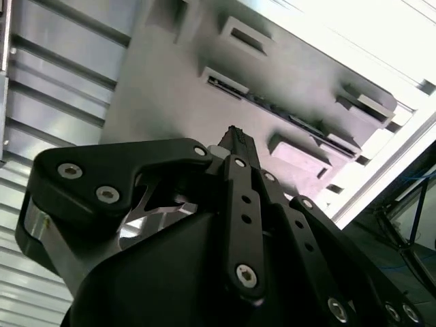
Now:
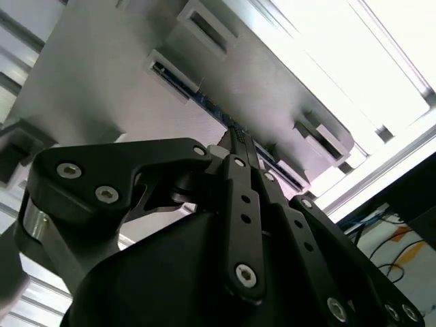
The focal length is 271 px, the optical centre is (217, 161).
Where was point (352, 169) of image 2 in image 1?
[400, 127]
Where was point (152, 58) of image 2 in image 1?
[206, 75]
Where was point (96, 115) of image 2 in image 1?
[166, 129]
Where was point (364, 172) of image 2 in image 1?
[412, 128]
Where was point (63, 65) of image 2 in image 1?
[134, 96]
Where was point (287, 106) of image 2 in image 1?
[327, 85]
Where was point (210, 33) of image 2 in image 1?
[250, 42]
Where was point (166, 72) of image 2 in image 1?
[219, 83]
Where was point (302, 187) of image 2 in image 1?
[354, 153]
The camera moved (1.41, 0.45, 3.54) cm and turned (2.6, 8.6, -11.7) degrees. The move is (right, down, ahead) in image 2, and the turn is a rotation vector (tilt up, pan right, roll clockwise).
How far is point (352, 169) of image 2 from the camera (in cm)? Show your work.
Same point in image 1: (400, 127)
Lens distortion: small
Without the rotation = (400, 127) rotated by (-2.6, -8.6, 11.7) degrees = (347, 172)
Disparity in x = 347 - 352 = -5 px, too small to triangulate
Depth by eye ≈ 23.0 cm
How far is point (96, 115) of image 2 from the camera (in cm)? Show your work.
Same point in image 1: (166, 129)
Lens distortion: small
Without the rotation = (166, 129) rotated by (-2.6, -8.6, 11.7) degrees = (130, 126)
Disparity in x = 130 - 96 = 34 px
Pixels from centre = 130 - 217 = -87 px
Depth = (focal length * move right - pixels from centre * move ahead) / disparity = (271 * 1.41 - (-87) * 3.54) / 34 = (382.11 - (-307.98)) / 34 = 690.09 / 34 = 20.3 cm
